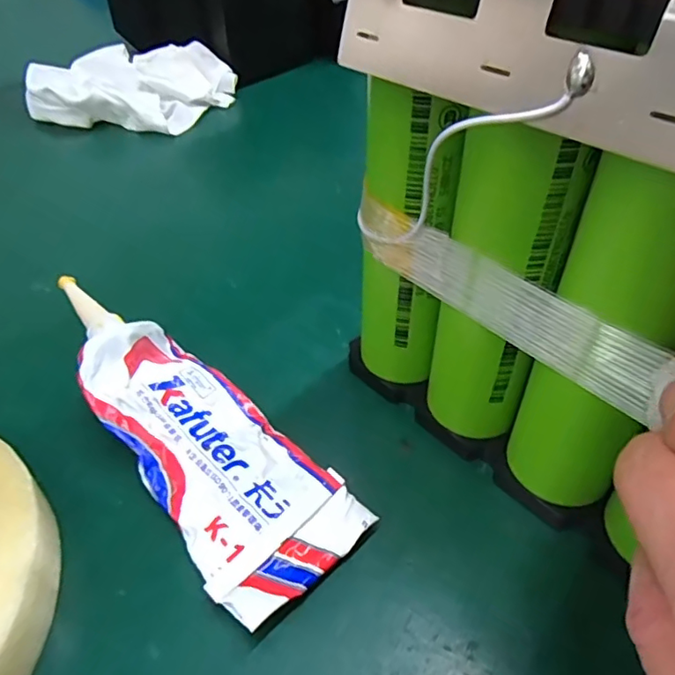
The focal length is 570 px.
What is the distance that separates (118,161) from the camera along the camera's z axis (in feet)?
1.272

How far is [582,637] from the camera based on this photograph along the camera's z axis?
15.1 centimetres

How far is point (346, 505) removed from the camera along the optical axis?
0.566 feet

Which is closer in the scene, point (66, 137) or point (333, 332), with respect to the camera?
point (333, 332)

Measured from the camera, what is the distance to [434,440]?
7.89 inches

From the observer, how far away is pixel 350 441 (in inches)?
7.82

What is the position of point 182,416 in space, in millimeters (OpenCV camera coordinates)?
(-54, 28, 198)

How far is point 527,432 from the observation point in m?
0.189

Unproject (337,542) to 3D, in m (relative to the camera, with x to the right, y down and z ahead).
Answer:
(0.000, 0.060, 0.167)

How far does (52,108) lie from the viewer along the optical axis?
382 mm

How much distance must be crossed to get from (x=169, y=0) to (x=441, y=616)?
46.5 centimetres

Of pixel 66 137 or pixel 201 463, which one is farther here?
pixel 66 137

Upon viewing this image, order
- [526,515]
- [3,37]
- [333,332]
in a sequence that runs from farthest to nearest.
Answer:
1. [3,37]
2. [333,332]
3. [526,515]

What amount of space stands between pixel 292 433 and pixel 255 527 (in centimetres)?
3.9

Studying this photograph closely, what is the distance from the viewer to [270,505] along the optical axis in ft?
0.574

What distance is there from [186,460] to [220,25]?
14.11 inches

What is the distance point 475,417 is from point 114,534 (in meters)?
0.123

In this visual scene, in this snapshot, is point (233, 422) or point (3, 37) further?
point (3, 37)

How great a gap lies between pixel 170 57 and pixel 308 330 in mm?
290

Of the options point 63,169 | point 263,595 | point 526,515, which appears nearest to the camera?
point 263,595

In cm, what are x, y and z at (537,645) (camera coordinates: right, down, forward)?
(5.3, 8.2, 15.0)

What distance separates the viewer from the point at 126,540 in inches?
6.85

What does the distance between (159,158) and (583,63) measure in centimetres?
33.9
